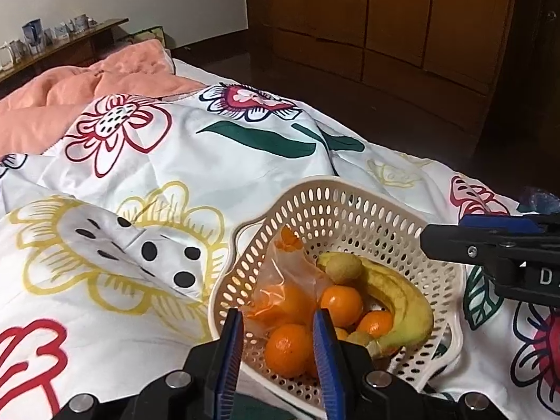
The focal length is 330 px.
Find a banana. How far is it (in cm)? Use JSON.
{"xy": [411, 312], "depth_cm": 21.7}
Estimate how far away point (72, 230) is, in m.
0.241
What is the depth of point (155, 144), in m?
0.392
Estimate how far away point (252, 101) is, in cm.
52.3
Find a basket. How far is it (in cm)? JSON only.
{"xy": [330, 212], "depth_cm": 28.7}
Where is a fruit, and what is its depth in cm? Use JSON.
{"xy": [345, 267], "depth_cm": 25.2}
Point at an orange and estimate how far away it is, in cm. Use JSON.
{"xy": [289, 350], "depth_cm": 21.5}
